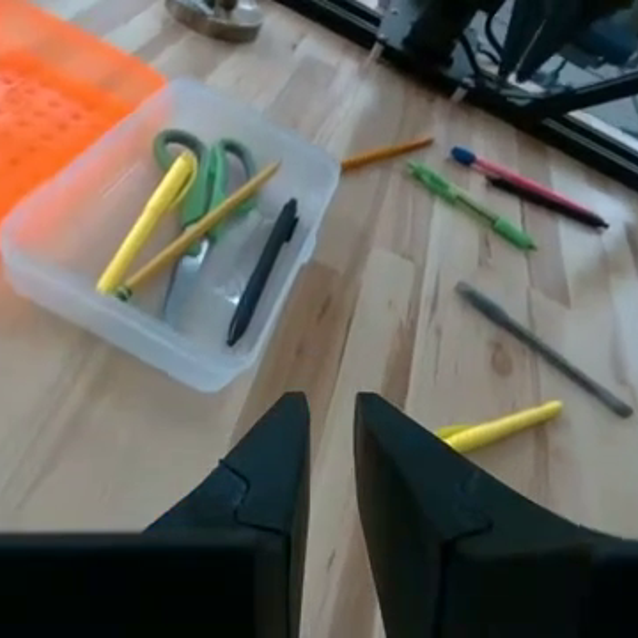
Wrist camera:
Name the side of the black pen at column 287, row 218 where the yellow marker at column 178, row 179 isn't, right or left.
Answer:
right
Consider two statements: the black pen at column 287, row 218 is to the right of the yellow marker at column 178, row 179, and the black pen at column 287, row 218 is to the left of the yellow marker at column 178, row 179. Which statement holds, the first claim or the second claim?
Answer:
the first claim
If this photo were flipped vertically, which side would the yellow pencil at column 194, row 233 be on, left or right?
Answer:
left
In a left-right mirrored copy of this photo, which side shows the yellow pencil at column 194, row 233, right or left?
Answer:
right
